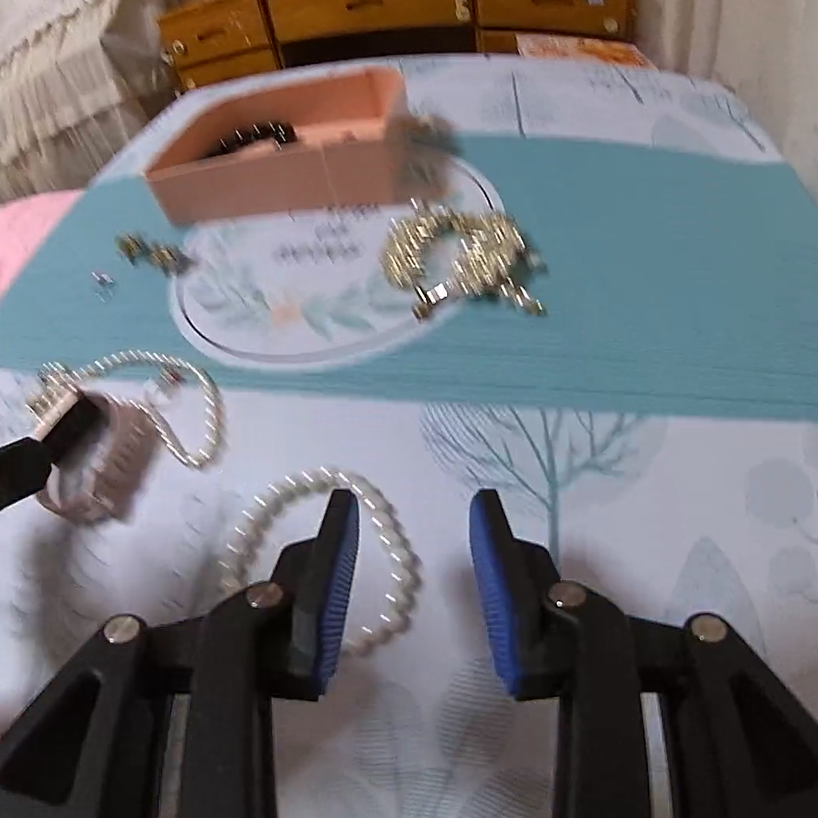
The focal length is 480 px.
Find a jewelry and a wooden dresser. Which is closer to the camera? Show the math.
Jewelry: pixel (491, 261), depth ≈ 22.1 cm
Wooden dresser: pixel (365, 6), depth ≈ 84.5 cm
Comparison: 22.1 < 84.5
Answer: jewelry
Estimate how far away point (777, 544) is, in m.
0.14
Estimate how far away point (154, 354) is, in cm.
23.4
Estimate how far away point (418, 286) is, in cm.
23.2
